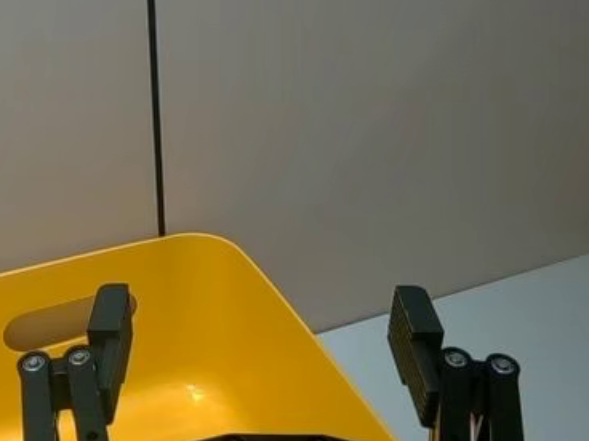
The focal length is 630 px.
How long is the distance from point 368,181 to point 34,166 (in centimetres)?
22.3

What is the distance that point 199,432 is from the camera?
41.1 centimetres

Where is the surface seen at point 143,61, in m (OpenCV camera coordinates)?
(-0.079, -0.083, 0.317)

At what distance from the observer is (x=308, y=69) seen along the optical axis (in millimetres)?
368

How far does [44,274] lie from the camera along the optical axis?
349 mm

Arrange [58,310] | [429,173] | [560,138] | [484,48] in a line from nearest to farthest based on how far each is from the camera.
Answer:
[58,310], [484,48], [429,173], [560,138]

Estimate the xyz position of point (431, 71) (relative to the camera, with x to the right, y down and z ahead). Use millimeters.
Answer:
(88, -97, 412)

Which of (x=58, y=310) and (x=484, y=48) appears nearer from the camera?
(x=58, y=310)

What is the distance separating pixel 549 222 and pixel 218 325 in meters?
0.315

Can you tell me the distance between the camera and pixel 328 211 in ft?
1.433

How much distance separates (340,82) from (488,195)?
7.33 inches

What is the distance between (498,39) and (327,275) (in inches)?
7.90

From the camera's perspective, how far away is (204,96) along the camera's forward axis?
0.345 metres

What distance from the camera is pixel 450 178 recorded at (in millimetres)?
476

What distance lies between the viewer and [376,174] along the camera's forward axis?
17.28 inches

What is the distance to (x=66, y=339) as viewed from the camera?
38.5 centimetres

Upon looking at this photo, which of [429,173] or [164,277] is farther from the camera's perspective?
[429,173]

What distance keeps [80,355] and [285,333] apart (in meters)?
0.211

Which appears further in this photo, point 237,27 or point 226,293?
point 226,293

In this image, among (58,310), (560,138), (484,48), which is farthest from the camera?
(560,138)

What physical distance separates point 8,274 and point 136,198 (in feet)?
0.272

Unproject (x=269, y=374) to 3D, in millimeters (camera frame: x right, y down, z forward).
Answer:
(-15, 90, 373)

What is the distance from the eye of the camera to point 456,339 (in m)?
0.510
